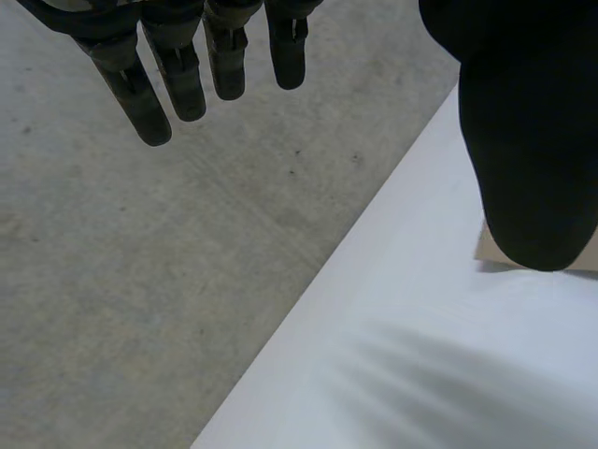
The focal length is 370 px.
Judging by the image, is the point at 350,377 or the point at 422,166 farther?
the point at 422,166

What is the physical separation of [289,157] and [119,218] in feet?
0.988

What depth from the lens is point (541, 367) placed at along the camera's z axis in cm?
22.0

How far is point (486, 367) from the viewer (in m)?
0.248

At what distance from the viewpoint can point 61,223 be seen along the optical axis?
537mm

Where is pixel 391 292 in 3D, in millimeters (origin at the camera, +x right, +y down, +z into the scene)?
(102, 73, 412)

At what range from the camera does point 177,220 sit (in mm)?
593

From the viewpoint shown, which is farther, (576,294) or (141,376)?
(141,376)

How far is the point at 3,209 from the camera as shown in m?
0.514

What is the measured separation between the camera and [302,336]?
523 mm

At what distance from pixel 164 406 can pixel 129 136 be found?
0.427m

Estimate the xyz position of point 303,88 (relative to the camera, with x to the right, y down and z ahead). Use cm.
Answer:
(0.6, -26.1, 68.7)

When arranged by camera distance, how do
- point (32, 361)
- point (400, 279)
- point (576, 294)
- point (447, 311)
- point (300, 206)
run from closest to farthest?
point (576, 294) < point (447, 311) < point (400, 279) < point (32, 361) < point (300, 206)

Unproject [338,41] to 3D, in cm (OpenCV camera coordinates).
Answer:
(7.7, -36.8, 72.1)

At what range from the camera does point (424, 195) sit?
526 mm

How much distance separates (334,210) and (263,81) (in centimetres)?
26.9

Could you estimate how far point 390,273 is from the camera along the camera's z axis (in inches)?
17.49

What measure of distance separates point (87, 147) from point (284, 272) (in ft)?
1.217

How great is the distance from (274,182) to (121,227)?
0.849ft

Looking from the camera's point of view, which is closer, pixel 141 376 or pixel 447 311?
pixel 447 311

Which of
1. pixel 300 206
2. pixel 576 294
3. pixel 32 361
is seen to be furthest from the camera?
pixel 300 206

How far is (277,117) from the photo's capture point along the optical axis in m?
0.665

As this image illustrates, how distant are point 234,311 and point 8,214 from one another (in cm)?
35.5
